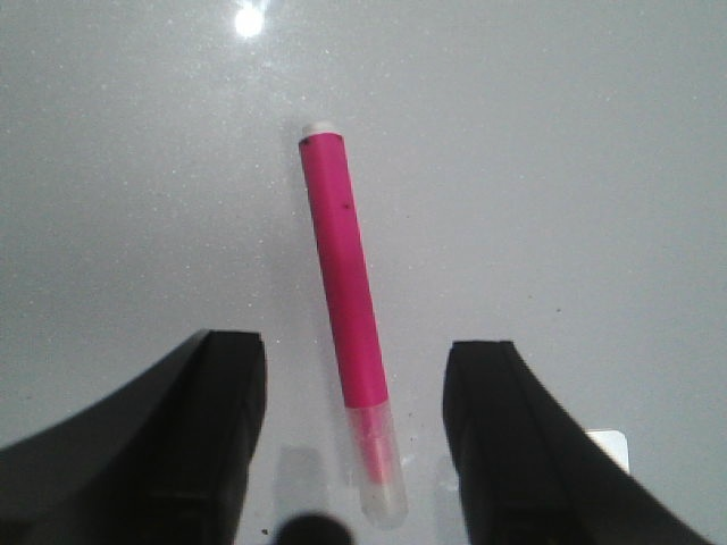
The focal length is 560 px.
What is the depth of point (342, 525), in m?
0.192
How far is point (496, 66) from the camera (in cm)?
21.0
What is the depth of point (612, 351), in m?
0.204
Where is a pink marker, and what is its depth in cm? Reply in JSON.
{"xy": [322, 144], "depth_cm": 18.8}
